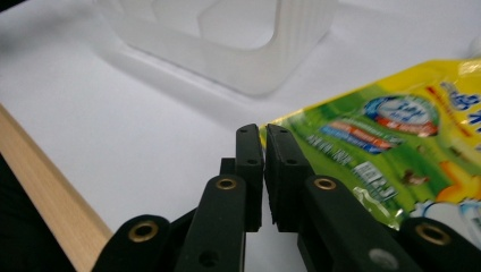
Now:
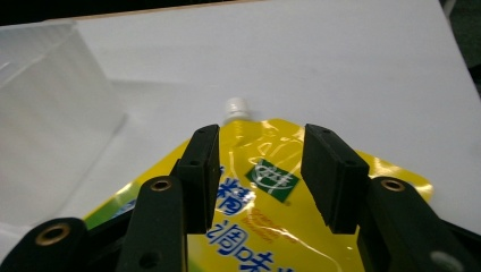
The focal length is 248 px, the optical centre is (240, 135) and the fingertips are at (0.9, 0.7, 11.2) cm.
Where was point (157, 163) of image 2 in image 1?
[377, 80]
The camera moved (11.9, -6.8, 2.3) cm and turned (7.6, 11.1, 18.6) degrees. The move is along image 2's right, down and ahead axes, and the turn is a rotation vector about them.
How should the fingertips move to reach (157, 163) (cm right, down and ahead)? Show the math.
Same point in image 1: (377, 80)
Lens distortion: small
Corrected for the turn = (377, 80) rotated by (-7.6, -11.1, -18.6) degrees = (301, 87)
Shift in x = 301 - 157 = 144 px
Pixels from centre = 301 - 240 = 61 px
Depth = (focal length · move right - pixels from centre · move ahead) / shift = (248 · 11.9 - 61 · 2.3) / 144 = (2951.2 - 140.3) / 144 = 2810.9 / 144 = 19.5 cm
Right of the camera = (x - centre x) · depth / focal length = (157 - 240) · 19.5 / 248 = -6.5 cm
Down from the camera = (y - centre y) · depth / focal length = (163 - 135) · 19.5 / 248 = 2.2 cm
Offset = (right, down, depth) - fingertips = (-6.5, 2.2, 19.5) - (0.9, 0.7, 11.2) = (-7.4, 1.5, 8.3) cm
Between the fingers? no
